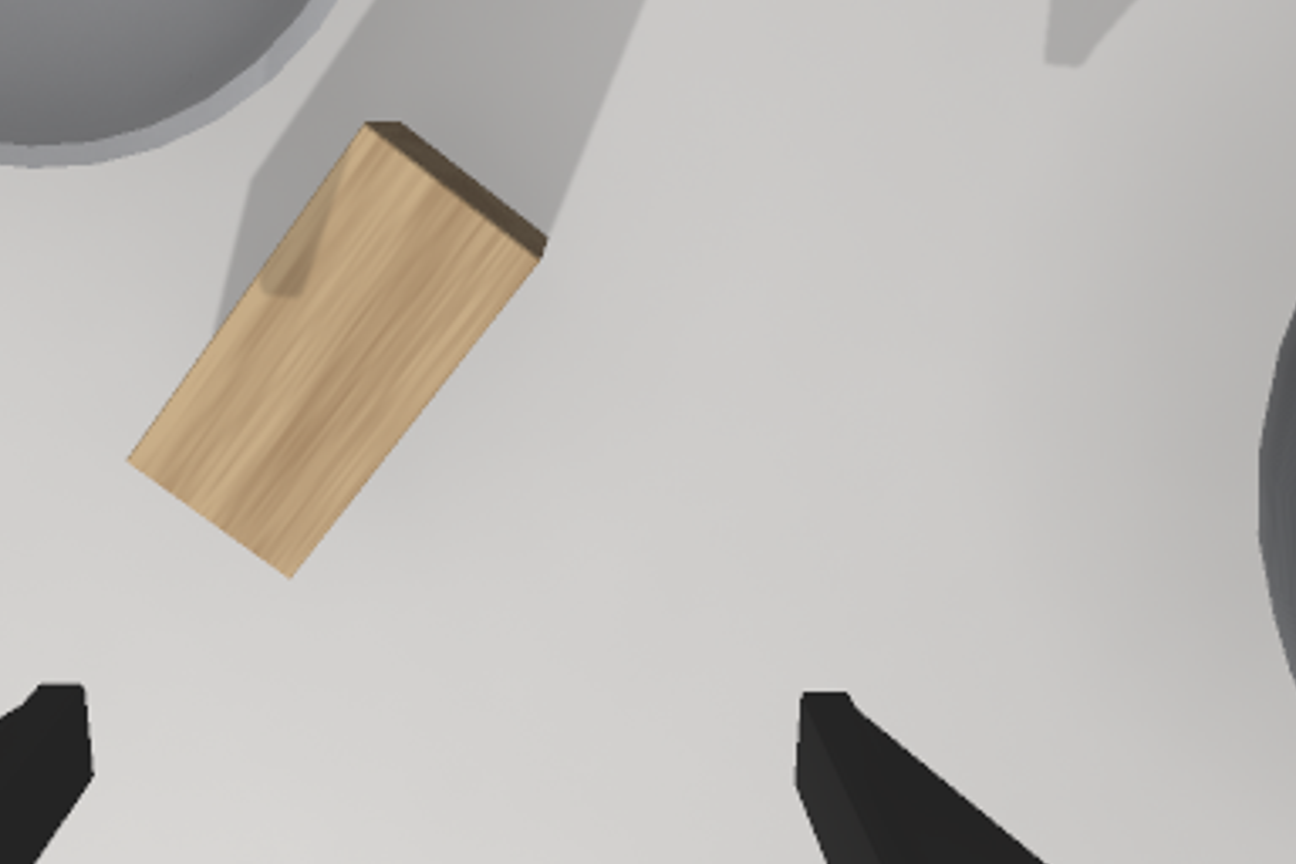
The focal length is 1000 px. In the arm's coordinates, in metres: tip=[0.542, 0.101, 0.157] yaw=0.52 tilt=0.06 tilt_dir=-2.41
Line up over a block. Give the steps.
Block: pixel (339, 345)
Going straight down, the gripper lands at: (489, 535)
Error right in the picture ≈ -0.020 m
Error up in the picture ≈ 0.040 m
Picture right, in the arm's axes = (cos(yaw), sin(yaw)) = (cos(0.52), sin(0.52)) = (0.868, 0.497)
Picture up, in the arm's axes = (-sin(yaw), cos(yaw)) = (-0.497, 0.868)
Move = error right × picture right + error up × picture up = -0.020 × (0.868, 0.497) + 0.040 × (-0.497, 0.868) = (-0.037, 0.025) m
Target = tip + move = (0.542, 0.101) + (-0.037, 0.025) = (0.505, 0.126) m
Length of the move = √((-0.037)² + 0.025²) = 0.045 m
Lined up to begin with (within 0.02 m)? 0.045 ≥ 0.02, so no
